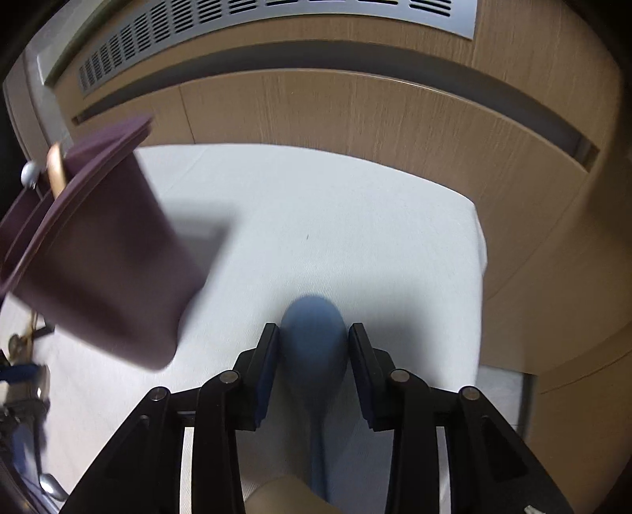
Q: What is the true 3D distance from the point at (x=296, y=242) to the blue spoon near (x=314, y=336)?
A: 0.065 meters
Q: Length of the straight line joining the point at (x=491, y=322) and the point at (x=199, y=204)?
A: 0.428 meters
Q: Is the distance from the camera to the blue spoon near (x=314, y=336) greater than the distance to the point at (x=491, y=322)?
A: no
Q: Could you estimate how far the point at (x=463, y=122) is from the camera?
A: 0.136 meters
Q: What's the depth of the point at (x=494, y=147) in this frame?
A: 0.137 meters
Q: If you stretched a string from the point at (x=494, y=147) straight to the point at (x=463, y=122), how long would it be?
A: 0.034 meters
Q: Please tell me the depth of the point at (x=214, y=310) as seen from the camera.
A: 0.128 meters
Q: Can you tell how far the point at (x=297, y=422) is from the camera?
A: 0.096 meters
